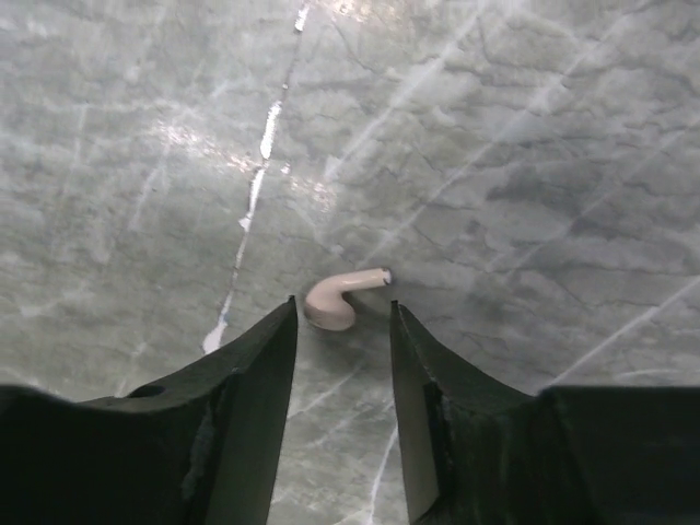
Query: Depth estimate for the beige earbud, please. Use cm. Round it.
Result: 15 cm
